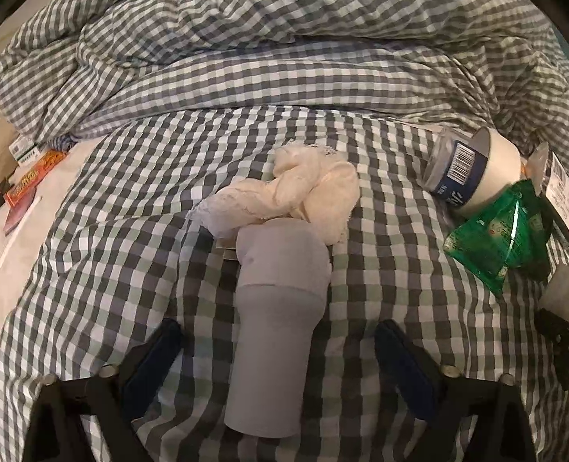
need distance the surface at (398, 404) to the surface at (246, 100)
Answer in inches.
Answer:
~12.0 inches
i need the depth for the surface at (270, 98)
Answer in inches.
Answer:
The surface at (270, 98) sits about 9.9 inches away.
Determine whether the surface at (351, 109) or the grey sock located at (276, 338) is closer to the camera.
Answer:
Should be the grey sock located at (276, 338).
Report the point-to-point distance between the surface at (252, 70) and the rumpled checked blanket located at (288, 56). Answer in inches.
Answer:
Just about 1.8 inches.
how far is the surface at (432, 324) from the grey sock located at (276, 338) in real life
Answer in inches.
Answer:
I'd say 3.6 inches.
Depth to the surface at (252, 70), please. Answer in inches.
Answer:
Its depth is about 9.0 inches.
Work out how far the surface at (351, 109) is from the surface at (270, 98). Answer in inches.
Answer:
Close to 3.8 inches.
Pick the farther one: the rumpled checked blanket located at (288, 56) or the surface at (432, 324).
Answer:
The rumpled checked blanket located at (288, 56) is further away.
